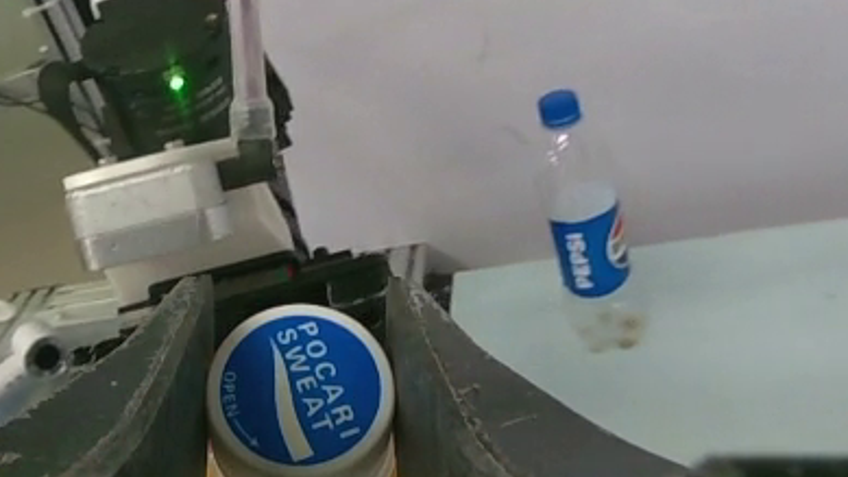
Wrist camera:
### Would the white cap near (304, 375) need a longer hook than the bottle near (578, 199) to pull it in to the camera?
No

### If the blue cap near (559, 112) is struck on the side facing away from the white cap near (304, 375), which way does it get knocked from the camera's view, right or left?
Left

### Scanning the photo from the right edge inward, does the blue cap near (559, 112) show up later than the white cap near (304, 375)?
No

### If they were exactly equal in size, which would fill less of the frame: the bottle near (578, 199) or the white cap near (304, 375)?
The bottle

